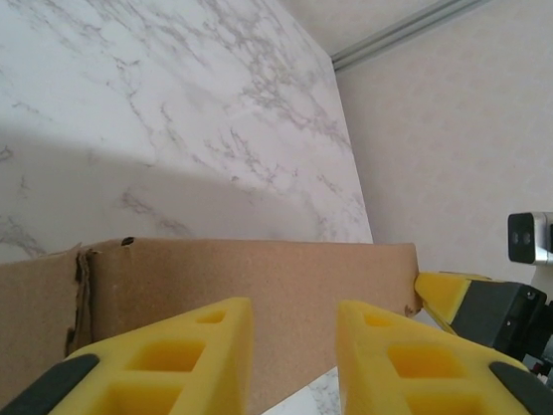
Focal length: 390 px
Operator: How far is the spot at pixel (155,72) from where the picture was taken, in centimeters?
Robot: The z-distance from the camera to the spot at pixel (155,72) is 36.5 centimeters.
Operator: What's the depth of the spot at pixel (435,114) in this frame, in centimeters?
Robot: In this image, the depth of the spot at pixel (435,114) is roughly 78.8 centimeters.
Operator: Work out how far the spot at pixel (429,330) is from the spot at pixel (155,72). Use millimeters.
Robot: As the crow flies, the spot at pixel (429,330) to the spot at pixel (155,72) is 357 millimeters.
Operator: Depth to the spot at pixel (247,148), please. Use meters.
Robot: The distance from the camera to the spot at pixel (247,148) is 0.463 meters.
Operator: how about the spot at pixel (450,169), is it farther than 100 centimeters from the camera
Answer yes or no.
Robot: no
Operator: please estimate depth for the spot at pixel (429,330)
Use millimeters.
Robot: Relative to the camera, the spot at pixel (429,330) sits at a depth of 74 millimeters.
